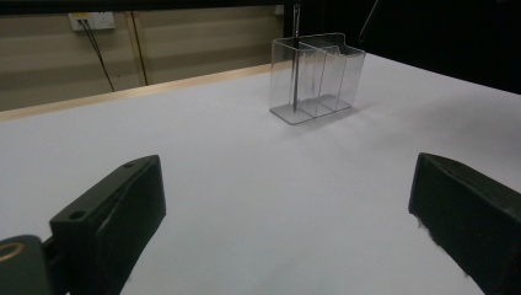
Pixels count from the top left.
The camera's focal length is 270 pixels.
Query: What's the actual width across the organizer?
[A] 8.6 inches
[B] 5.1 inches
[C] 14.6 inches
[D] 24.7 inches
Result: [B]
